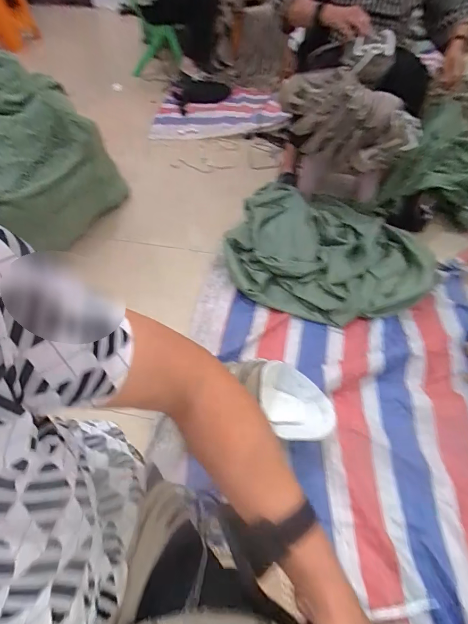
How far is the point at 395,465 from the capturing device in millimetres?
747

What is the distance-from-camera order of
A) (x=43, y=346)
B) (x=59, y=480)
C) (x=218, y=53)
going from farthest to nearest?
(x=218, y=53) → (x=59, y=480) → (x=43, y=346)

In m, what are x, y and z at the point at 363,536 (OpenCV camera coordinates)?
(0.263, 0.456, 0.672)

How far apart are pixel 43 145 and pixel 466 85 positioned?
4.906 feet

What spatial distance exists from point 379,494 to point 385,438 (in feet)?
0.408

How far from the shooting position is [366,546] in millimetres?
661

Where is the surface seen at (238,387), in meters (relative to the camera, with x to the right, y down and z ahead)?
(0.004, 0.069, 0.302)

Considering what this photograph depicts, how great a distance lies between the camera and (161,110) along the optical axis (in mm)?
1921

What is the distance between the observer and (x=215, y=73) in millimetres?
2049

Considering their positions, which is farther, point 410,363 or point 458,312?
point 458,312

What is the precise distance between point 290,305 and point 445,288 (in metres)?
0.486

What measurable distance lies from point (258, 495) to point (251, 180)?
1.479 meters

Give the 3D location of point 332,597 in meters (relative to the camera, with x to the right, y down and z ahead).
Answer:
(0.076, 0.222, 0.257)

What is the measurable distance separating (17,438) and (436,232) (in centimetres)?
141.0

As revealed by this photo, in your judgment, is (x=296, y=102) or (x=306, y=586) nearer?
(x=306, y=586)

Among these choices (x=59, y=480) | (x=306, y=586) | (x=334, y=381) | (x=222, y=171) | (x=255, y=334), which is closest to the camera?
(x=59, y=480)

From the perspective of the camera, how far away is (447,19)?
3.766 feet

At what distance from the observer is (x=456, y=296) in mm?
1009

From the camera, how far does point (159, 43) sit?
6.887ft

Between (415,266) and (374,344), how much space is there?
0.969 feet

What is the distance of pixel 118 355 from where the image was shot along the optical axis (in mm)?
227

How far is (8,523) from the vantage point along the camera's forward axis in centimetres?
18.8

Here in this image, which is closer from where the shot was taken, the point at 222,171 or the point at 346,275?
the point at 346,275
